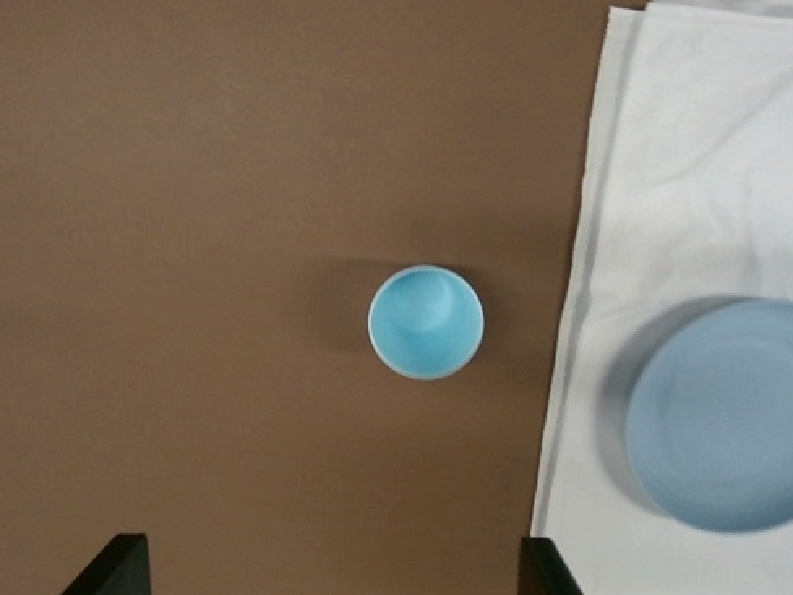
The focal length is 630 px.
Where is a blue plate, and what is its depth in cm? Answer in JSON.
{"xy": [754, 406], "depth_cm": 50.7}
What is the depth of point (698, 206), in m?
0.473
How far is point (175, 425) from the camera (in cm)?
52.4
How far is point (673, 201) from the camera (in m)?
0.473
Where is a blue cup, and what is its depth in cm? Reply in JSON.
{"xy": [424, 313], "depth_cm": 48.2}
